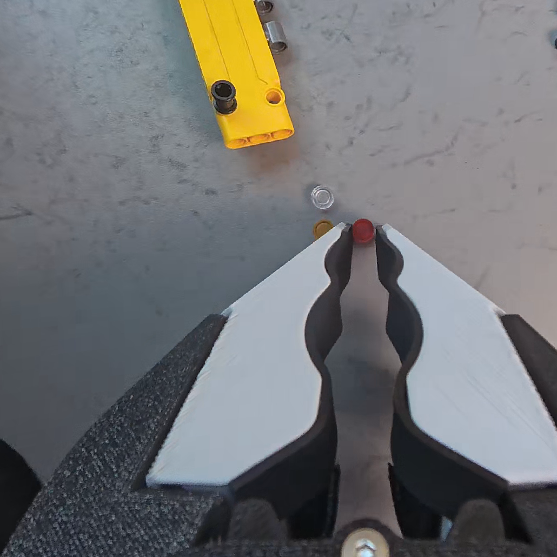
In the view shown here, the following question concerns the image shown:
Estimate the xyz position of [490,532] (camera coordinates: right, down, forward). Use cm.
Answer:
(2.8, 3.3, 5.3)

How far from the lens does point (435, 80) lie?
0.150 metres

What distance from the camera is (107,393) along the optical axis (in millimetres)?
168

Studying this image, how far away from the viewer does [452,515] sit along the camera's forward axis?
0.069 meters

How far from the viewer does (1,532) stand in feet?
0.514

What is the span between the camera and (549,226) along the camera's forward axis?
0.455 ft

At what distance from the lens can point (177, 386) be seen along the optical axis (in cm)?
8.4

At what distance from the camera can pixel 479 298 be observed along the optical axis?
93 millimetres

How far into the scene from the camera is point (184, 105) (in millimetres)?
169

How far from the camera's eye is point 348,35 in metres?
0.157

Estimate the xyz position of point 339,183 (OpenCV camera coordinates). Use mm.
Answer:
(24, -35, 155)
